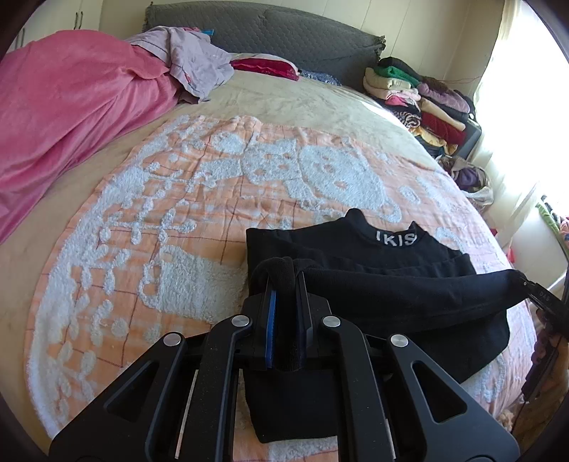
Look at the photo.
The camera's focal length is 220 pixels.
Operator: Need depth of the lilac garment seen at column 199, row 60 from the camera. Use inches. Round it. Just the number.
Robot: 24
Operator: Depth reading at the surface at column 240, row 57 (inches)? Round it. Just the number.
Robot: 46
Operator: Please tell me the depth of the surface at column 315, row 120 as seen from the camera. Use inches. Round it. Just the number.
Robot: 25
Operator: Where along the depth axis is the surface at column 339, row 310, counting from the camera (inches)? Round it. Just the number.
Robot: 6
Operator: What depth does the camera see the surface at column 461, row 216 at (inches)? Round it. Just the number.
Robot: 18
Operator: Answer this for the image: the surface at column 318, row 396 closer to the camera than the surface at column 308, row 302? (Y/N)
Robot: N
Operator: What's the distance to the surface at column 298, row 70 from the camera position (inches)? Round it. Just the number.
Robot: 54
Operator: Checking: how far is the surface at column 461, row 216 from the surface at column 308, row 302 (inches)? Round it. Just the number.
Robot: 24
